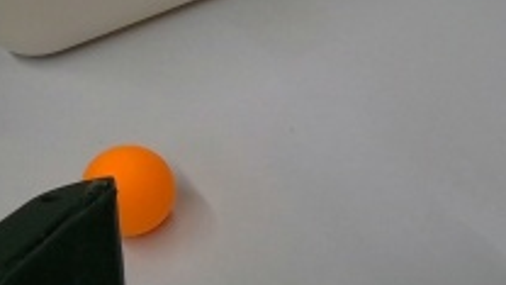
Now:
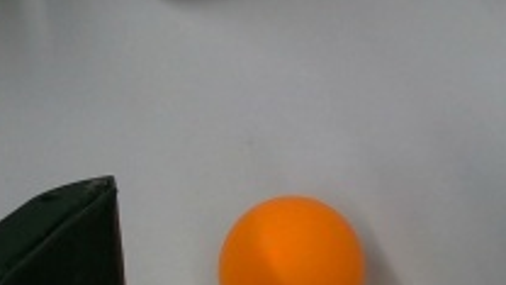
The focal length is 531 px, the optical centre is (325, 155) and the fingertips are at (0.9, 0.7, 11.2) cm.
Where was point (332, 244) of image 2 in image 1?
[149, 167]
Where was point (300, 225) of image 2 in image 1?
[129, 159]
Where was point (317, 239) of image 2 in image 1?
[141, 167]
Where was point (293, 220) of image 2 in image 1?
[124, 157]
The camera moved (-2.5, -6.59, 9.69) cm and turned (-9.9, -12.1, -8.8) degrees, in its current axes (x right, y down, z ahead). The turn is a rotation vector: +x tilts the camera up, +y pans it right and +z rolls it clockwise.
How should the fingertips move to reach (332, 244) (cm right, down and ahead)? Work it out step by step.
Same point in image 1: (149, 167)
Lens distortion: small
Corrected for the turn = (149, 167) rotated by (9.9, 12.1, 8.8) degrees = (272, 58)
Disparity in y = 58 - 244 = -186 px
Pixels from centre = 58 - 155 = -97 px
Depth = (focal length · move down - pixels from centre · move ahead) / disparity = (531 · (-6.59) - (-97) · 9.69) / (-186) = (-3499.29 - (-939.93)) / (-186) = -2559.36 / (-186) = 13.8 cm
Right of the camera = (x - centre x) · depth / focal length = (332 - 325) · 13.8 / 531 = 0.2 cm
Down from the camera = (y - centre y) · depth / focal length = (244 - 155) · 13.8 / 531 = 2.3 cm
From the fingertips = (right, down, depth) - fingertips = (0.2, 2.3, 13.8) - (0.9, 0.7, 11.2) = (-0.7, 1.6, 2.6) cm
If I closed now, would that point be between the fingertips? no
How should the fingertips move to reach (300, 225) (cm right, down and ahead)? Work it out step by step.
Same point in image 1: (129, 159)
Lens distortion: small
Corrected for the turn = (129, 159) rotated by (9.9, 12.1, 8.8) degrees = (255, 48)
Disparity in y = 48 - 225 = -177 px
Pixels from centre = 48 - 155 = -107 px
Depth = (focal length · move down - pixels from centre · move ahead) / disparity = (531 · (-6.59) - (-107) · 9.69) / (-177) = (-3499.29 - (-1036.83)) / (-177) = -2462.46 / (-177) = 13.9 cm
Right of the camera = (x - centre x) · depth / focal length = (300 - 325) · 13.9 / 531 = -0.7 cm
Down from the camera = (y - centre y) · depth / focal length = (225 - 155) · 13.9 / 531 = 1.8 cm
From the fingertips = (right, down, depth) - fingertips = (-0.7, 1.8, 13.9) - (0.9, 0.7, 11.2) = (-1.6, 1.1, 2.7) cm
If I closed now, would that point be between the fingertips? no
